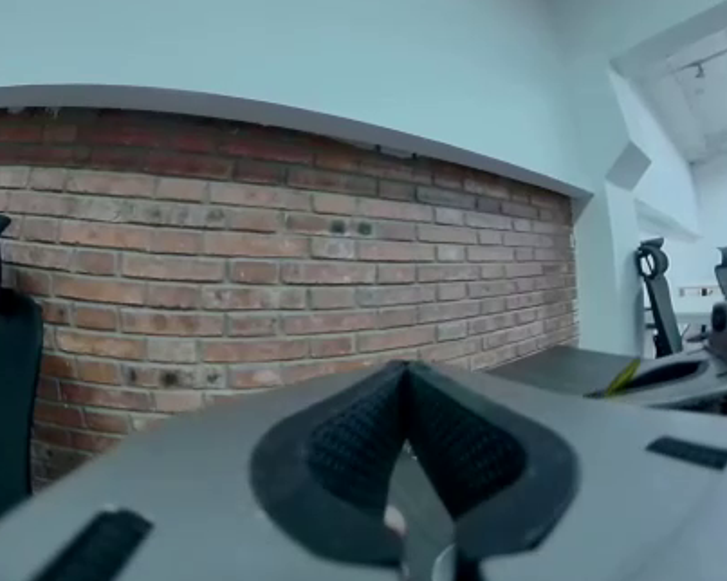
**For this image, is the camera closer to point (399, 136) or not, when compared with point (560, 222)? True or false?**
True.

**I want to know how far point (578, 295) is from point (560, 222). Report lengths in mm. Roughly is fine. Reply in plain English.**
The estimated distance from point (560, 222) to point (578, 295) is 360 millimeters.

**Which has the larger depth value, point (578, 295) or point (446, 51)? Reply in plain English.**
Between point (578, 295) and point (446, 51), the one lying at greater depth is point (578, 295).

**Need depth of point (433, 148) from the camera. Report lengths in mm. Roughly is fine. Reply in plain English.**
In camera coordinates, point (433, 148) has a depth of 644 millimeters.

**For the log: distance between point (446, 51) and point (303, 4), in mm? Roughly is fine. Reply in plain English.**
Taking depth into account, point (446, 51) and point (303, 4) are 448 millimeters apart.

